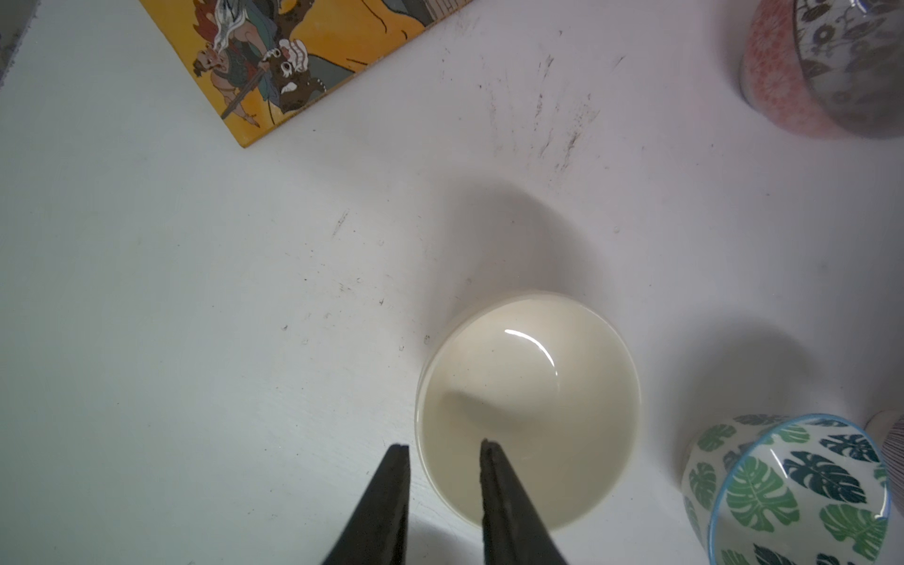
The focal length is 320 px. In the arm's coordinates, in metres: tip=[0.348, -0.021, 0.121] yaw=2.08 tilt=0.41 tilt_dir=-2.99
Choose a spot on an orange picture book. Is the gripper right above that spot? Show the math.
Orange picture book: at (265, 53)
Going straight down, the gripper lands at: (421, 345)
Error right in the image ≈ -0.086 m
Error up in the image ≈ 0.160 m
Image right, in the arm's axes = (cos(yaw), sin(yaw)) = (cos(2.08), sin(2.08)) = (-0.487, 0.873)
Image up, in the arm's axes = (-sin(yaw), cos(yaw)) = (-0.873, -0.487)
Move = error right * image right + error up * image up = -0.086 * (-0.487, 0.873) + 0.160 * (-0.873, -0.487) = (-0.098, -0.153) m
New position = tip + move = (0.348, -0.021) + (-0.098, -0.153) = (0.250, -0.174) m
Distance to move = sqrt((-0.098)^2 + (-0.153)^2) = 0.182 m
Lined up (within 0.02 m)? 0.182 >= 0.02, so no
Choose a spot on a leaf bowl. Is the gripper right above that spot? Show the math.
Leaf bowl: at (786, 487)
Going straight down, the gripper lands at: (421, 345)
Error right in the image ≈ 0.234 m
Error up in the image ≈ -0.088 m
Image right, in the arm's axes = (cos(yaw), sin(yaw)) = (cos(2.08), sin(2.08)) = (-0.487, 0.873)
Image up, in the arm's axes = (-sin(yaw), cos(yaw)) = (-0.873, -0.487)
Move = error right * image right + error up * image up = 0.234 * (-0.487, 0.873) + (-0.088) * (-0.873, -0.487) = (-0.037, 0.247) m
New position = tip + move = (0.348, -0.021) + (-0.037, 0.247) = (0.311, 0.226) m
Distance to move = sqrt((-0.037)^2 + 0.247^2) = 0.250 m
Lined up (within 0.02 m)? 0.250 >= 0.02, so no
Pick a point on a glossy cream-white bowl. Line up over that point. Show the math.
Glossy cream-white bowl: at (528, 377)
Going straight down, the gripper lands at: (421, 345)
Error right in the image ≈ 0.066 m
Error up in the image ≈ -0.017 m
Image right, in the arm's axes = (cos(yaw), sin(yaw)) = (cos(2.08), sin(2.08)) = (-0.487, 0.873)
Image up, in the arm's axes = (-sin(yaw), cos(yaw)) = (-0.873, -0.487)
Move = error right * image right + error up * image up = 0.066 * (-0.487, 0.873) + (-0.017) * (-0.873, -0.487) = (-0.017, 0.066) m
New position = tip + move = (0.348, -0.021) + (-0.017, 0.066) = (0.331, 0.045) m
Distance to move = sqrt((-0.017)^2 + 0.066^2) = 0.068 m
Already lined up (within 0.02 m)? 0.068 >= 0.02, so no
